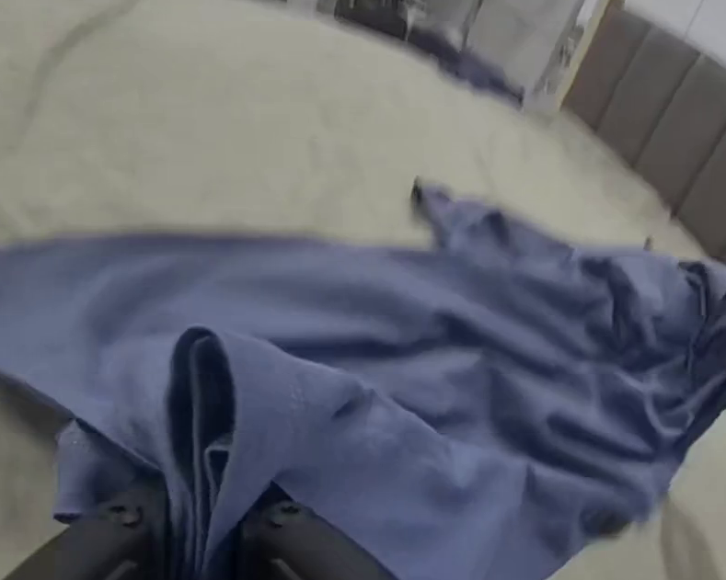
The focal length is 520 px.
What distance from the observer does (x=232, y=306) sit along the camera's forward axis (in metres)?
0.25

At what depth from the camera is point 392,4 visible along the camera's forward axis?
8.416 ft

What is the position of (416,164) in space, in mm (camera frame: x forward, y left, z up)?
(573, -63, 136)

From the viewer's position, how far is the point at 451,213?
0.48m

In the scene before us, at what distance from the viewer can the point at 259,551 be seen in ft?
0.27

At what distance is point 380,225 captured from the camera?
430 mm

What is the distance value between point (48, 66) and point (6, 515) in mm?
421

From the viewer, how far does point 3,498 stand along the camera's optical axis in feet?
0.50

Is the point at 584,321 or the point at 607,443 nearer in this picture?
the point at 607,443

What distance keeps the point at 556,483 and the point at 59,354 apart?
26.0 centimetres

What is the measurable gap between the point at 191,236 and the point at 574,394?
27.2 centimetres

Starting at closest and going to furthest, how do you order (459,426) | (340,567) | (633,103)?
1. (340,567)
2. (459,426)
3. (633,103)

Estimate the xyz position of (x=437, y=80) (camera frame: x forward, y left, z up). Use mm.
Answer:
(989, -164, 405)

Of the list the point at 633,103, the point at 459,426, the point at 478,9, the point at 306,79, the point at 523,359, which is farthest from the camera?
the point at 478,9

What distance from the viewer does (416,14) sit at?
8.795 feet

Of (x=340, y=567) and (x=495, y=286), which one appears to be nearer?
(x=340, y=567)

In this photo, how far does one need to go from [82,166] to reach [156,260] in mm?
122

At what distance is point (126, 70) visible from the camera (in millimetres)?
454

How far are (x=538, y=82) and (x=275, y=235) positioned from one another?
307.4cm

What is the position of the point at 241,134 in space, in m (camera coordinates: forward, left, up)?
(0.447, 0.105, 0.140)

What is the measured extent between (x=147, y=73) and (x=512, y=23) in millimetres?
3335

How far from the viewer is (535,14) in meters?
2.93
